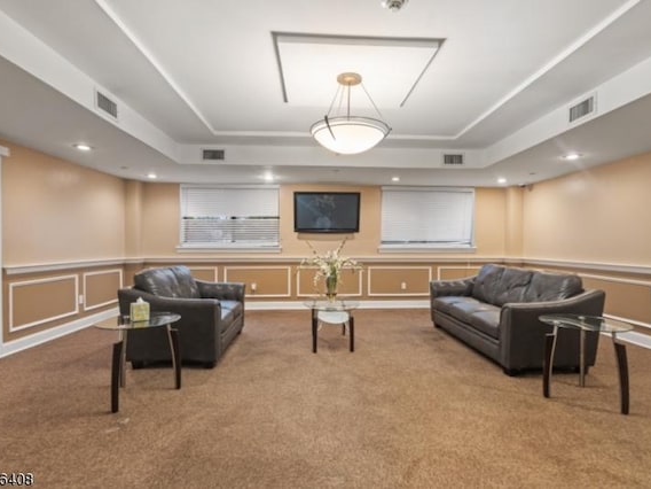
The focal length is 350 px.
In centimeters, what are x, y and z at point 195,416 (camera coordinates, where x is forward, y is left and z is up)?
(253, 93, -122)

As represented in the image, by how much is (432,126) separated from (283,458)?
383 cm

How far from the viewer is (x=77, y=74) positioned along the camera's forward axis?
283 cm

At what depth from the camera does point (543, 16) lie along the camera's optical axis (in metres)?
2.18

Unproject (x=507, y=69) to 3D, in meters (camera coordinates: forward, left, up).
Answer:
(2.85, -1.51, 1.45)

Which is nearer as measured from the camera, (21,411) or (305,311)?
(21,411)

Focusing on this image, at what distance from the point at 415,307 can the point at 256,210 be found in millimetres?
3476

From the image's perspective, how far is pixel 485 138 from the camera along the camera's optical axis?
4.59 meters

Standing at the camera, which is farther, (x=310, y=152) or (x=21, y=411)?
(x=310, y=152)

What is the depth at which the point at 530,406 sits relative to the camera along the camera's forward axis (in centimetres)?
261

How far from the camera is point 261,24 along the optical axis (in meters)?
2.37

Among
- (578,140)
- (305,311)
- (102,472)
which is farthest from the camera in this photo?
(305,311)

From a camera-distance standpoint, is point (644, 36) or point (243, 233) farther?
point (243, 233)

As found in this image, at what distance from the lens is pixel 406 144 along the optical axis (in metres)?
4.90

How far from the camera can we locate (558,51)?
254 centimetres

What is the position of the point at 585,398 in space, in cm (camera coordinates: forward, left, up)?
(271, -207, -122)

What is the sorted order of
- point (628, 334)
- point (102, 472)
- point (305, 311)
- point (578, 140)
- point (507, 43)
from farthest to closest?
point (305, 311) → point (628, 334) → point (578, 140) → point (507, 43) → point (102, 472)

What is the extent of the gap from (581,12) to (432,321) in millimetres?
4032

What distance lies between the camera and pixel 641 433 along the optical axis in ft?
7.28

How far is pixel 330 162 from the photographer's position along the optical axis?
16.5ft

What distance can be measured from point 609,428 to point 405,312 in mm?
3806

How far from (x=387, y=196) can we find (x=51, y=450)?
5.71 m

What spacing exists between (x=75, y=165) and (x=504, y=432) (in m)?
5.91
